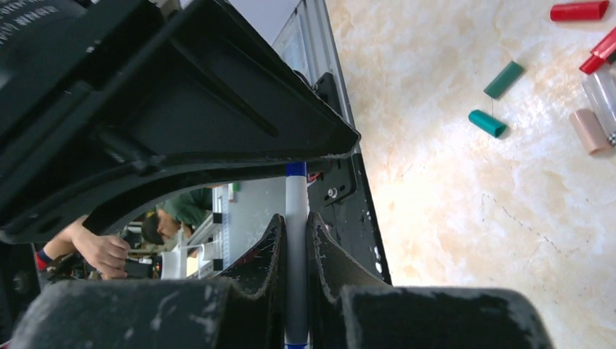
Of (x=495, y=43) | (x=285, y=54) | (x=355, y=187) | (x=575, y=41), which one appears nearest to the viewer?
(x=575, y=41)

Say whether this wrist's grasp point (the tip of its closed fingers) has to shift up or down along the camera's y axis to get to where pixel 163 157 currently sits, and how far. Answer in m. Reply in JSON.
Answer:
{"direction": "up", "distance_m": 0.027}

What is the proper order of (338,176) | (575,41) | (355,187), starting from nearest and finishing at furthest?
1. (575,41)
2. (355,187)
3. (338,176)

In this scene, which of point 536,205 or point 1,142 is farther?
point 536,205

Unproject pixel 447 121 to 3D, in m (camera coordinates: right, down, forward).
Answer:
(0.136, -0.054, 0.306)

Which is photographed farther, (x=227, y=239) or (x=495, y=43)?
(x=227, y=239)

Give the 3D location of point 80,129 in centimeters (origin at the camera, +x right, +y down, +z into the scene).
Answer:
(-6.9, -1.4, 9.4)

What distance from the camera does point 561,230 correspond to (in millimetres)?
219

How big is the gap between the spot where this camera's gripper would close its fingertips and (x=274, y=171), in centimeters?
2.9

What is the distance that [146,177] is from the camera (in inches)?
4.20

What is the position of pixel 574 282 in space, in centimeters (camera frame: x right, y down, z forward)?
(18.0, 7.1, 20.9)

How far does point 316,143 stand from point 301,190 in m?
0.021

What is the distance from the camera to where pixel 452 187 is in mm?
294

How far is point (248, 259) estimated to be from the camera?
89mm

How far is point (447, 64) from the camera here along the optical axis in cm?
31.4

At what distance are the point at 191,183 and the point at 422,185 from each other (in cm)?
24.4

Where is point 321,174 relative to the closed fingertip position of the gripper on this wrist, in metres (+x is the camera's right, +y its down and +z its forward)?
(0.023, -0.023, 0.315)

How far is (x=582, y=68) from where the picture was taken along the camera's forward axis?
21.2 cm

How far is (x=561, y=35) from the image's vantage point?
0.763ft

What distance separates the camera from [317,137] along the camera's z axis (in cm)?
12.8

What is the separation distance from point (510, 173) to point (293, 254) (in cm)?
23.1

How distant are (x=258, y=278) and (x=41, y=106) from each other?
8.6 cm

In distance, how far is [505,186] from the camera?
0.833ft

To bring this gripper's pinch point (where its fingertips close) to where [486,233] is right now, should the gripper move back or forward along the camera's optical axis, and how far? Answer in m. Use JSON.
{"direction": "forward", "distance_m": 0.113}

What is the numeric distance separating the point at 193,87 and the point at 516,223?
252 millimetres

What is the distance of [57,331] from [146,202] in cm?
12.6
